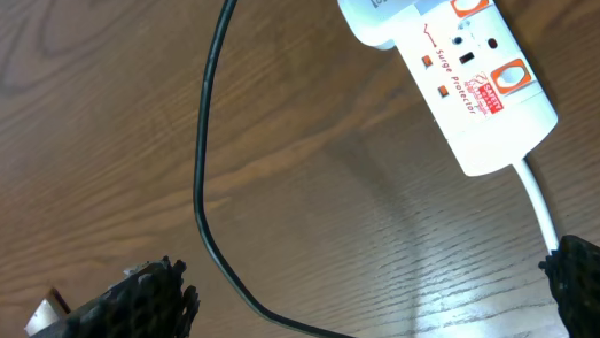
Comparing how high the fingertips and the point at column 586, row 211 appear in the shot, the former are lower.
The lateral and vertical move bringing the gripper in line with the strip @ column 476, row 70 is 76 millimeters to the right and 17 millimeters up.
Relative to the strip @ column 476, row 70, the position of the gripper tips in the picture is lower.
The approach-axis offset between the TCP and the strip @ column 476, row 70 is 157 millimeters.
